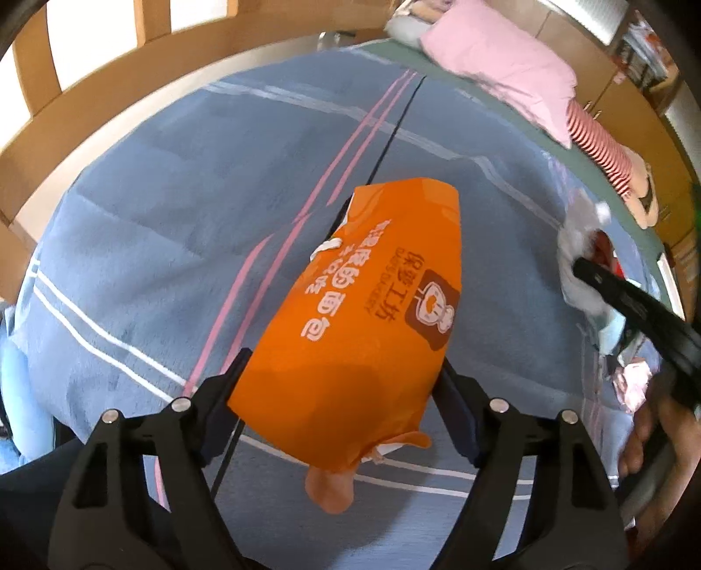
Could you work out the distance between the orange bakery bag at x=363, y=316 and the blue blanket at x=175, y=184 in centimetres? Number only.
18.9
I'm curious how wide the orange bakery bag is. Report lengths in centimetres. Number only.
6.4
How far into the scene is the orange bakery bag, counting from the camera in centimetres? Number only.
8.5
